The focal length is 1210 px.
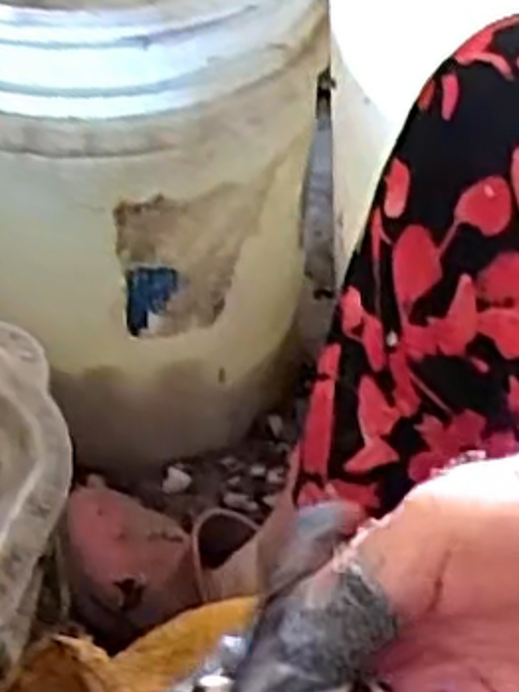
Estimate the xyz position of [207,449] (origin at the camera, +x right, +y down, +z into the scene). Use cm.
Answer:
(-3.9, 7.7, 90.4)

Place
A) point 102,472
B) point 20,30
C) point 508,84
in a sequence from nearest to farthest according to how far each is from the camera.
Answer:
1. point 508,84
2. point 20,30
3. point 102,472

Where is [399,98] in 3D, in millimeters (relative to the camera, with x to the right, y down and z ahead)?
(73, -128, 642)

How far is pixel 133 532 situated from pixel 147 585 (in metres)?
0.055

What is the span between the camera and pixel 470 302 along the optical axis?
48.9 cm

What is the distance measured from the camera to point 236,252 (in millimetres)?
800

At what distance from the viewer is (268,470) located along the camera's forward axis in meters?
0.913

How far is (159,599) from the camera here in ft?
2.405

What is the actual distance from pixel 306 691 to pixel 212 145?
474 millimetres

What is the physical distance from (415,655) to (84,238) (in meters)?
0.482

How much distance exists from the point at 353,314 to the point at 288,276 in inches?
12.75

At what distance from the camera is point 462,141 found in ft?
1.565

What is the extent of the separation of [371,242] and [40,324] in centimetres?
32.9

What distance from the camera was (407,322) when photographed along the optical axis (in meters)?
0.509

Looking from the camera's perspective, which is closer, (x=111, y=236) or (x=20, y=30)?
(x=20, y=30)

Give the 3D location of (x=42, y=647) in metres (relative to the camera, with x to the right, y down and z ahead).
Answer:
(-0.095, 0.132, 0.530)

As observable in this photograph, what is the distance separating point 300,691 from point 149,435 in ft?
1.978

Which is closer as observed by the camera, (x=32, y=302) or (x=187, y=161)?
(x=187, y=161)

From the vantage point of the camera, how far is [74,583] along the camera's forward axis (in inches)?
31.14

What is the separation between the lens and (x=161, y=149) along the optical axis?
703mm

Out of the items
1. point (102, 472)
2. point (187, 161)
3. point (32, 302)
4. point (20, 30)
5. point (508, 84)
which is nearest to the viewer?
point (508, 84)

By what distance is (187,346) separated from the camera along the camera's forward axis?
0.828 m
